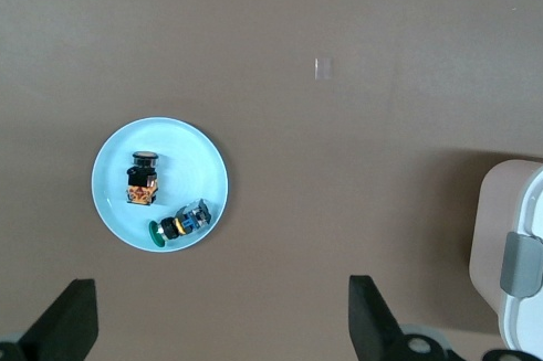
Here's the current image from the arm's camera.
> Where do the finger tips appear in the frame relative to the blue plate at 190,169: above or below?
below
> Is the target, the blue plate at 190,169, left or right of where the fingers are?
left
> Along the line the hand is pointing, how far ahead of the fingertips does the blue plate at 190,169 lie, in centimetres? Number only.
42.6
